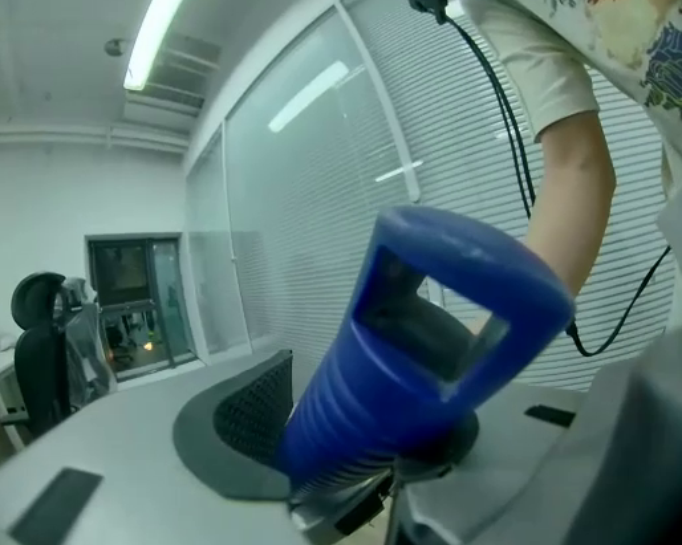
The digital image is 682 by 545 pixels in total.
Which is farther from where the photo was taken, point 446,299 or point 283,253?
point 283,253

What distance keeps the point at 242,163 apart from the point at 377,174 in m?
1.11

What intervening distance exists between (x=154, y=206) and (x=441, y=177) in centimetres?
326.3

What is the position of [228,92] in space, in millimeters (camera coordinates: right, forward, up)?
(-1050, 1306, 1732)

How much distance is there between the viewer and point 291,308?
110.8 centimetres

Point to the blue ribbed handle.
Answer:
(422, 340)

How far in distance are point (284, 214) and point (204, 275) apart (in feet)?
4.96

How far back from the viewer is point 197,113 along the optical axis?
1802 mm

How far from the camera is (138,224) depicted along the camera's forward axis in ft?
6.09

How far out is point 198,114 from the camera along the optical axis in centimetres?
179.8

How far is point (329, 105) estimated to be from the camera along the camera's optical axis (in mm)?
774

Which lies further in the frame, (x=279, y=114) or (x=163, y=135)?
(x=163, y=135)

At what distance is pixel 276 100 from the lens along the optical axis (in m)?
0.97

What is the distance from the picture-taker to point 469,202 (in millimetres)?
572

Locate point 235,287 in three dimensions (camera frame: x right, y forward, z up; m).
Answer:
(-0.845, 1.487, -0.129)

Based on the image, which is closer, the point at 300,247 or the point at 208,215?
the point at 300,247

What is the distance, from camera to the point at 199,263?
1.97 m

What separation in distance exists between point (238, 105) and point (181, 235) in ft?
6.84
